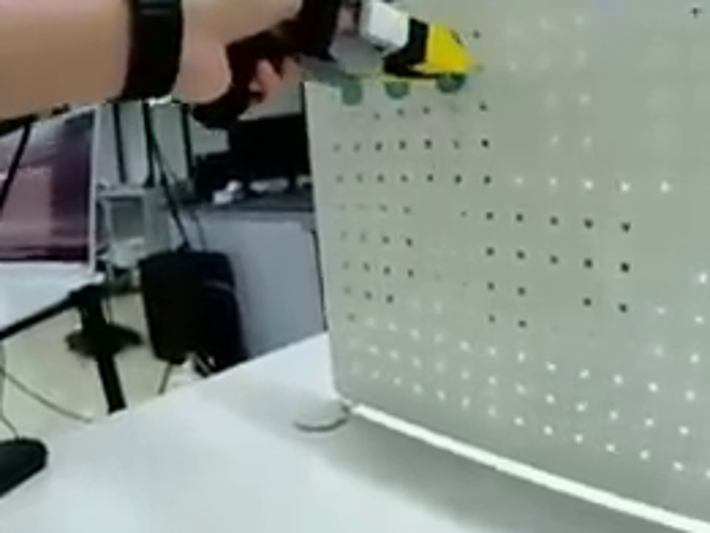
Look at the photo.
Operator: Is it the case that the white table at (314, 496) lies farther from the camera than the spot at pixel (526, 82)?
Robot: yes
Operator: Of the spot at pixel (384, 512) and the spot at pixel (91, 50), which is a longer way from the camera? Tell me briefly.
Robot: The spot at pixel (384, 512).
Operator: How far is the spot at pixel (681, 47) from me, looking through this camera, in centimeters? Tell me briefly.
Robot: The spot at pixel (681, 47) sits about 27.4 centimetres away.
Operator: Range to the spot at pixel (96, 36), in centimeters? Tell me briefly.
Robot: That's 22.0 centimetres.
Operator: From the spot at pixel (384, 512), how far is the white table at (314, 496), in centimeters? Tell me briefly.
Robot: Straight line: 6.1 centimetres.
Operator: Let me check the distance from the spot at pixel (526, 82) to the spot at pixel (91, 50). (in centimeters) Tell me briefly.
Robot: 26.6 centimetres or so.
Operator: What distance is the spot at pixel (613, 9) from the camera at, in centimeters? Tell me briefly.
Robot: The depth is 29.8 centimetres.
